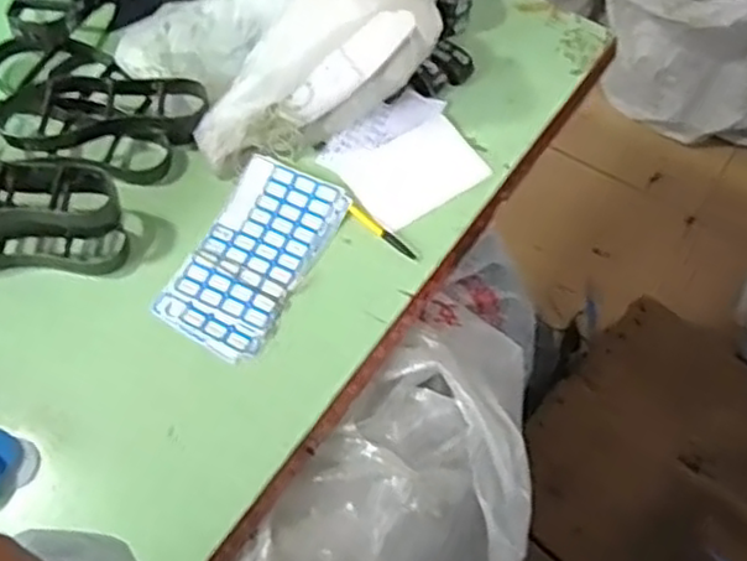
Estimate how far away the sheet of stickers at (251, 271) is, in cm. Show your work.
Edge pixels: (304, 171), (195, 342)
Actual span ≈ 23.2 cm
Span in the image = √((304 − 195)² + (342 − 171)²) = 203 px
Focal length ≈ 820 px
Distance from the camera = focal length × actual span / span in the image = 820 × 23.2 / 203 = 93.7 cm
